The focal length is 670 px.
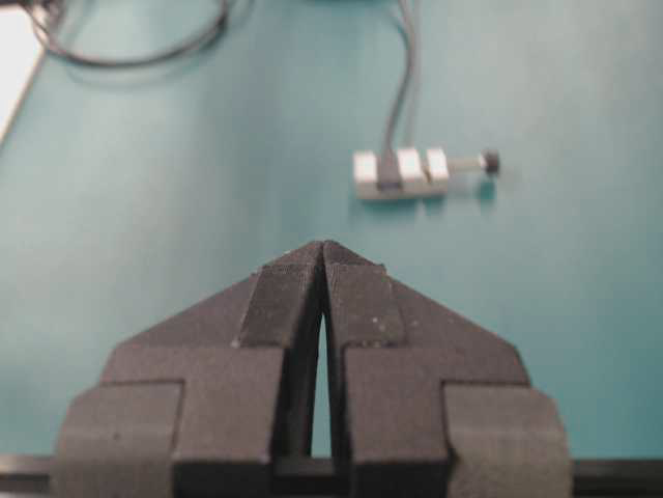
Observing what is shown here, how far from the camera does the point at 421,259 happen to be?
0.42m

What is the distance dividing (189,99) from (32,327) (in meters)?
0.22

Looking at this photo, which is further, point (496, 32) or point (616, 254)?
point (496, 32)

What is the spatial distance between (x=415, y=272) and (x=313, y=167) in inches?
4.50

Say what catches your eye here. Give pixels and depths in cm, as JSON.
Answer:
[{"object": "connector", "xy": [399, 171], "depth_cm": 45.3}]

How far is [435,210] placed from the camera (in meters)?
0.45

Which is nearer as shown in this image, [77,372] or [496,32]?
[77,372]

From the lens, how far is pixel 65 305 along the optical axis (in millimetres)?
409

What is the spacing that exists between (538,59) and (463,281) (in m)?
0.23

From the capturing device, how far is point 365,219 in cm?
44.4

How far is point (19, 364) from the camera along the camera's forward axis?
1.255ft

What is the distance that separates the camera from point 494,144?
18.82 inches

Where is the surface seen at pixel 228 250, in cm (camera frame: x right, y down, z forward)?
(-6.4, -0.5, 43.4)

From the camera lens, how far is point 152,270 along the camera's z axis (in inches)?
16.76

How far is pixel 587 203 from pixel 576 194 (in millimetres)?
10

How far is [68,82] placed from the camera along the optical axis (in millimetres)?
553

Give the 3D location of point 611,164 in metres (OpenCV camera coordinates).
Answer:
(0.195, -0.064, 0.461)
